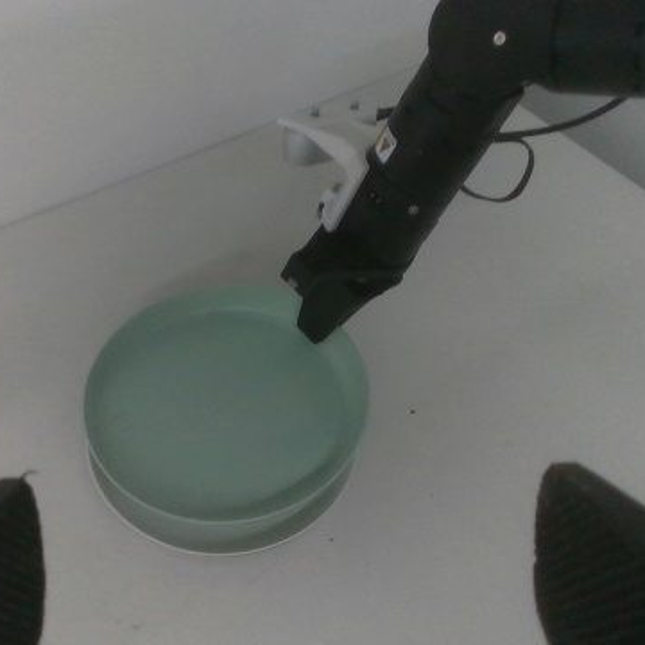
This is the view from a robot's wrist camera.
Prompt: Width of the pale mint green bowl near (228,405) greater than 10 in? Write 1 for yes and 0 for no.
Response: 0

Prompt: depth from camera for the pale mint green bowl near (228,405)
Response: 58.4 cm.

